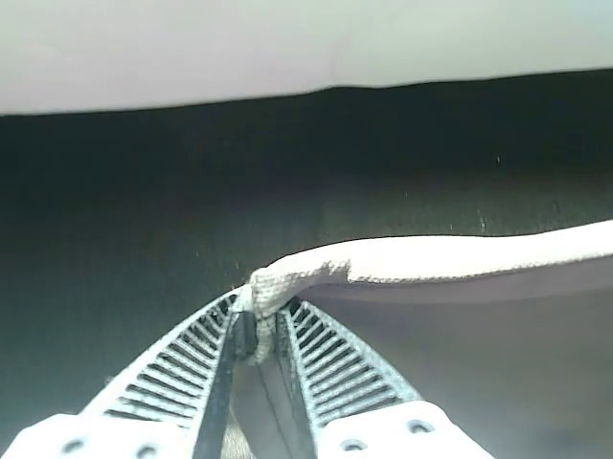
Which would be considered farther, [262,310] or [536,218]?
[536,218]

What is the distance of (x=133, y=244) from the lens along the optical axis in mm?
329

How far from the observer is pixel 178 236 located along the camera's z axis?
1.062 ft

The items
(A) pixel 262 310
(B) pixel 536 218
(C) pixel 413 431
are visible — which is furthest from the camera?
(B) pixel 536 218

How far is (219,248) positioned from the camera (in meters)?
0.314

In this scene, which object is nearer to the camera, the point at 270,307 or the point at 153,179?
the point at 270,307

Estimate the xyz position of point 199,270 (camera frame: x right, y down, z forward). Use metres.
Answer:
(-0.068, 0.034, 0.310)

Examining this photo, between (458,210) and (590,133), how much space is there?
0.104m

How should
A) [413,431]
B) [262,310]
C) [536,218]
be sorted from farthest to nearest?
[536,218], [262,310], [413,431]

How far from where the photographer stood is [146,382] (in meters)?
0.086

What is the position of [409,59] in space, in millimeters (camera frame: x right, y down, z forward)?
(87, -124, 333)

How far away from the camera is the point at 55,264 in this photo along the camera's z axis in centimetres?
33.6

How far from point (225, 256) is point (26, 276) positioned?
0.523 feet

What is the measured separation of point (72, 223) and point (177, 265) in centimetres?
10.2

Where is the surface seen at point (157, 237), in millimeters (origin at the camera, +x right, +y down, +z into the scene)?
(-104, 11, 327)

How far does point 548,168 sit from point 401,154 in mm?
94

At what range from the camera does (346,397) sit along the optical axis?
0.084 meters

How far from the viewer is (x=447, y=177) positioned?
0.981 feet

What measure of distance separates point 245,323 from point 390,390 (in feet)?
0.166

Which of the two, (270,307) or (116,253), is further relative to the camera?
(116,253)

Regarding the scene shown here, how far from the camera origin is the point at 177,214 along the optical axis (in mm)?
331

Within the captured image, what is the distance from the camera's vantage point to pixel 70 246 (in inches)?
13.38

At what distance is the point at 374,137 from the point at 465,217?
0.089m
